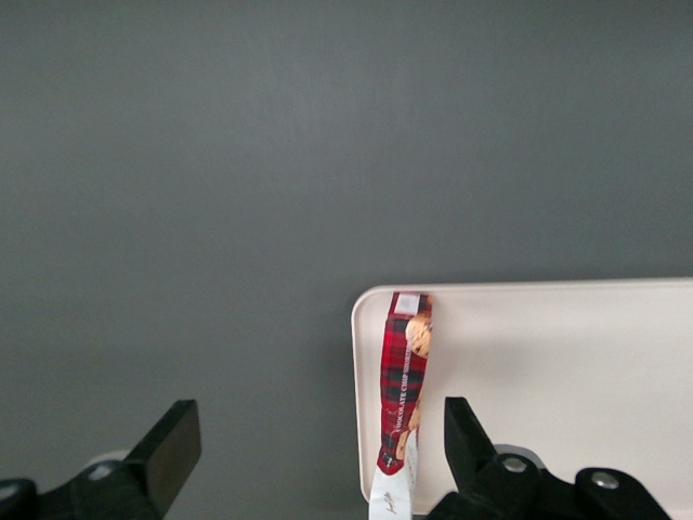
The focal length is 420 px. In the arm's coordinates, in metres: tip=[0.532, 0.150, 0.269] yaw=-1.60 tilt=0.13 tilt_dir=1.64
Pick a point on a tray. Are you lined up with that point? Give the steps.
Tray: pixel (571, 371)
Going straight down, the gripper lands at: (369, 269)
Gap right in the image ≈ 0.210 m
Gap up in the image ≈ -0.109 m
Image right, in the arm's axes = (cos(yaw), sin(yaw)) = (cos(-1.60), sin(-1.60)) = (-0.029, -1.000)
Image up, in the arm's axes = (-sin(yaw), cos(yaw)) = (1.000, -0.029)
Move = gap right * image right + gap up * image up = 0.210 * (-0.029, -1.000) + (-0.109) * (1.000, -0.029) = (-0.115, -0.207) m
Goal = tip + move = (0.532, 0.150) + (-0.115, -0.207) = (0.417, -0.057) m
Length of the move = sqrt((-0.115)^2 + (-0.207)^2) = 0.237 m
Lined up (within 0.02 m)? 0.237 >= 0.02, so no
